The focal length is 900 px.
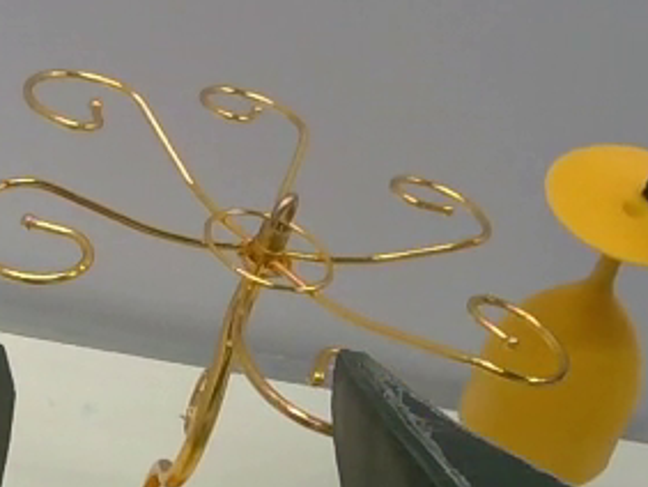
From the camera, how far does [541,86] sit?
30.25 inches

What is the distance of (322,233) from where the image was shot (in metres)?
0.805

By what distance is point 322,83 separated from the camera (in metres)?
0.718

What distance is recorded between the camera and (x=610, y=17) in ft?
2.447

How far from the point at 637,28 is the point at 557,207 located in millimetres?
431

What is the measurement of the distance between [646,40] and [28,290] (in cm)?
55.6

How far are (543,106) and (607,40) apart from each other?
7.0cm

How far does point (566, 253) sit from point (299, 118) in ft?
1.024

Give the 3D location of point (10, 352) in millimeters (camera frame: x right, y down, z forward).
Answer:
(-262, 91, 723)

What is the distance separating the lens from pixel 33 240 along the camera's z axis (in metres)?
0.743

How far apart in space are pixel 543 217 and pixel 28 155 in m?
0.461

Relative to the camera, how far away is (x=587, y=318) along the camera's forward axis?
41.4cm

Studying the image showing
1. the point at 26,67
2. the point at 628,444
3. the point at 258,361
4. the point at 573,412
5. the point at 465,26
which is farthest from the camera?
the point at 628,444

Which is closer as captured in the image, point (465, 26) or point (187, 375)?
point (465, 26)

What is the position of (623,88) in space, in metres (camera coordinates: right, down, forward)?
(0.246, -0.129, 0.790)

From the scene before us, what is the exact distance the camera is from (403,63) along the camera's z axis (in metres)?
0.726

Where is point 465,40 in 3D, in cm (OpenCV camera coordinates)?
(10.8, -15.8, 72.7)

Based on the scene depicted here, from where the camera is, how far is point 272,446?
76.9cm

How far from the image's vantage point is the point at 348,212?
0.797 m

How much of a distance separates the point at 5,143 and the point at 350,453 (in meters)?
0.620

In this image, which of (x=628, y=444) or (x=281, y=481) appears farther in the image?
(x=628, y=444)

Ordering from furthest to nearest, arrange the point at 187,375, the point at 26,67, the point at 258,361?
the point at 258,361
the point at 187,375
the point at 26,67
